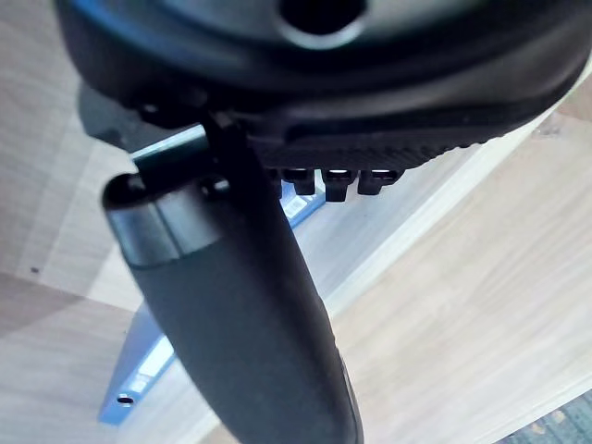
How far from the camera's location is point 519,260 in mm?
458

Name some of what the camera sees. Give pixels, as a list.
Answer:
- folder (153, 355)

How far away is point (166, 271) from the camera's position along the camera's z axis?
50 mm

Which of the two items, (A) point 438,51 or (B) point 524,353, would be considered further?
(B) point 524,353

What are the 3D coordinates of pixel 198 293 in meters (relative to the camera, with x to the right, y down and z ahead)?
(-0.019, 0.013, 0.052)

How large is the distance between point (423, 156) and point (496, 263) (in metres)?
0.53

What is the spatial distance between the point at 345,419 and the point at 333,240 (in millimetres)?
140

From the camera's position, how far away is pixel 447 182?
5.62 inches

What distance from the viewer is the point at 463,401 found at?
1.469 feet

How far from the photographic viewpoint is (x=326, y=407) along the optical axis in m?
0.06

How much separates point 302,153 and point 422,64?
0.03 m

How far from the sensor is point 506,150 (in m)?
0.13

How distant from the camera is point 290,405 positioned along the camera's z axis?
2.39 inches

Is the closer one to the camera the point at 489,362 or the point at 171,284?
the point at 171,284

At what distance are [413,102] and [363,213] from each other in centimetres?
14.4

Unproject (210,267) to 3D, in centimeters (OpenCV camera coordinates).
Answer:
(-1.6, 0.8, 5.0)

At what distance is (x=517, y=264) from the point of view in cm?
45.8

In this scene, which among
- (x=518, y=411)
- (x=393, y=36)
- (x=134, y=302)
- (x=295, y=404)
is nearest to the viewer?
(x=393, y=36)
